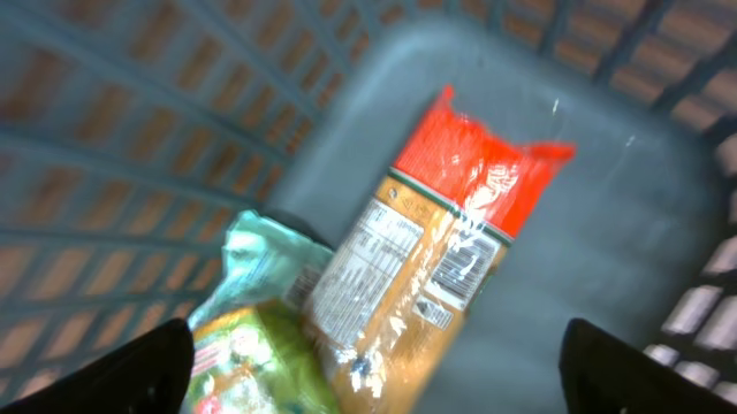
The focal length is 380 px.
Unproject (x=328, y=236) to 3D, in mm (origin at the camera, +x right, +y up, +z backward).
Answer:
(-28, -19, -257)

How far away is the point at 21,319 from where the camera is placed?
0.157m

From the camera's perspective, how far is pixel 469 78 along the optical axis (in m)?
0.250

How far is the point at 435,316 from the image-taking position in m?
0.208

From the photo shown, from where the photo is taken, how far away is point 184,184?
18.9cm

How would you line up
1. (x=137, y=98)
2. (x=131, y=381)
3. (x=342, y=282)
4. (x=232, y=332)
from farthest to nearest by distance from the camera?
(x=342, y=282) → (x=232, y=332) → (x=137, y=98) → (x=131, y=381)

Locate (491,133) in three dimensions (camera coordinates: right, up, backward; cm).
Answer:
(7.1, 4.4, -22.0)

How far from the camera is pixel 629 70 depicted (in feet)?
0.653

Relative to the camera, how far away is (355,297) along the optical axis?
21.6 cm

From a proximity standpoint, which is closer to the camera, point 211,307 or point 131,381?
point 131,381

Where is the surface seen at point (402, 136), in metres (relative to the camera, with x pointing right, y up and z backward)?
(0.022, 0.049, -0.255)

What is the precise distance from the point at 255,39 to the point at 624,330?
249 mm

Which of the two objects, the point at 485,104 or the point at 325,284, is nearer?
the point at 325,284

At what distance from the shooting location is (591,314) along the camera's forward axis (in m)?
0.218

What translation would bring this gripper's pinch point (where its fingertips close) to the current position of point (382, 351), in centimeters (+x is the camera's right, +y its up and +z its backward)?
(0.8, -4.7, -11.4)

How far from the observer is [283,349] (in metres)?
0.199

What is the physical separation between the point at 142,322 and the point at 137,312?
0.038 ft

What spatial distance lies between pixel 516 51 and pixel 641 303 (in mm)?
168

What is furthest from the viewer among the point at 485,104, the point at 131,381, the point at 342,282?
the point at 485,104

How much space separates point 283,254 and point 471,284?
11.7 cm

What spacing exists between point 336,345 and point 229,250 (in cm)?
9.2

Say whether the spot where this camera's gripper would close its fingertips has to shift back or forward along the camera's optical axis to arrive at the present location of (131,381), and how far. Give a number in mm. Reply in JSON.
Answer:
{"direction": "back", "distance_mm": 20}

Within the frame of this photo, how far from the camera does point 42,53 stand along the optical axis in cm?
11.3

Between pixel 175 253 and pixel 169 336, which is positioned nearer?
pixel 169 336

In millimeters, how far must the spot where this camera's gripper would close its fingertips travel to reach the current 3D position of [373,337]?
122

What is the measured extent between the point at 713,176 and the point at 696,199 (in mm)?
14

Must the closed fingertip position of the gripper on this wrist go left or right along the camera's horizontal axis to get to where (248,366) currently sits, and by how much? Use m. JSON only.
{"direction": "left", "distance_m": 0.063}
